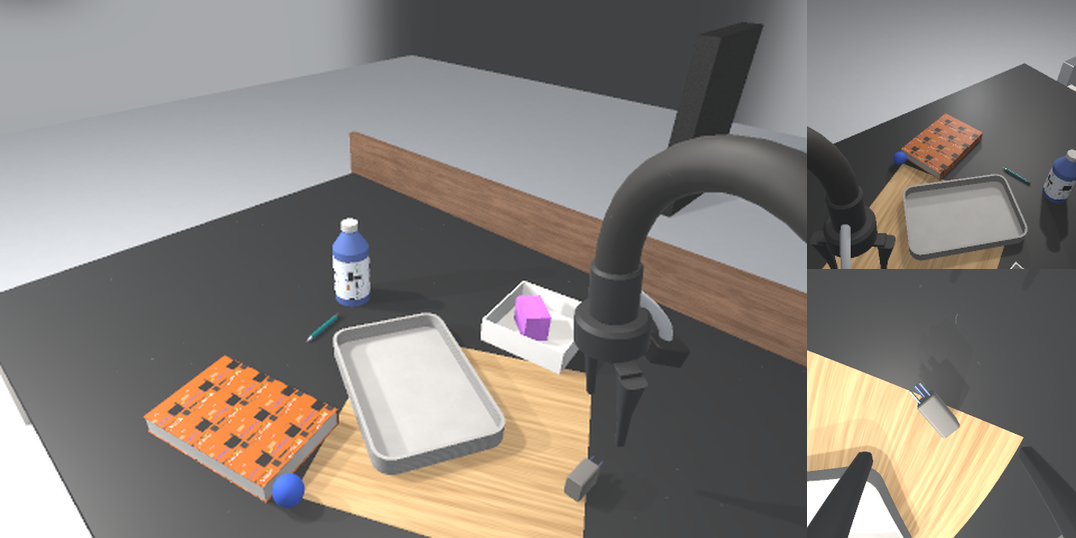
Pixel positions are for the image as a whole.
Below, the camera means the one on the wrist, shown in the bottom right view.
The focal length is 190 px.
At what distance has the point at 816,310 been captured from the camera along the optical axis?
6.72 inches

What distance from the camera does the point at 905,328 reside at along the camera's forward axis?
190 mm

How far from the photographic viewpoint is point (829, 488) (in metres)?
0.226

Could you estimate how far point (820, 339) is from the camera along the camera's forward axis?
181 mm

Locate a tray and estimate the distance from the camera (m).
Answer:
[809,498], 0.229 m

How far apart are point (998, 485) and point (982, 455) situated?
0.066m

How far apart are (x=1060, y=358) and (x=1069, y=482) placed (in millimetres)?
229

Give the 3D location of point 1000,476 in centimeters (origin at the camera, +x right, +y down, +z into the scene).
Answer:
(8.7, 10.5, 24.8)

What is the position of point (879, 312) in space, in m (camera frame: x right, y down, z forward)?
(-0.068, -0.102, 0.182)

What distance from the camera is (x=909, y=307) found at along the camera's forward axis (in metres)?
0.184

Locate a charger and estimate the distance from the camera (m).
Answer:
(935, 412), 0.181 m

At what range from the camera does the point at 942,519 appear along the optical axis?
0.853 ft

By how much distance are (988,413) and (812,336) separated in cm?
23.7

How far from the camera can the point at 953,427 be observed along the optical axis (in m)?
0.186

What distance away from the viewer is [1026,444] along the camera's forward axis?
23.9 cm

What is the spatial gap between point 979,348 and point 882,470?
0.195 meters
